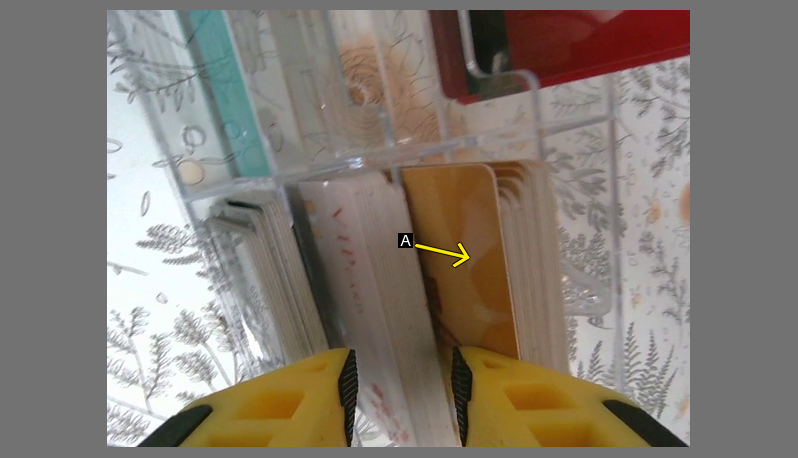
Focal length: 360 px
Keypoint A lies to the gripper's right.
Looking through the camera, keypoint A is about 84 millimetres away.
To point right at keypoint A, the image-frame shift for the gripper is up.
